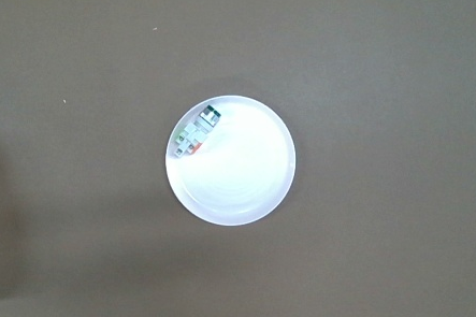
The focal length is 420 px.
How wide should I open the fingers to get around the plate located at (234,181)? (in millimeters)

184

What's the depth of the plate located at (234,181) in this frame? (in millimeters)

608

